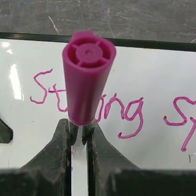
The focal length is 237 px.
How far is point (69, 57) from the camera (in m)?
0.061
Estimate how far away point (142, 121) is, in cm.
18.3
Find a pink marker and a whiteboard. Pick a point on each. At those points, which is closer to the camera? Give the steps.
Pink marker: at (86, 79), depth ~ 6.3 cm
Whiteboard: at (193, 79), depth ~ 16.6 cm
Depths: 6.3 < 16.6
Answer: pink marker
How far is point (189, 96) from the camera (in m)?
0.169
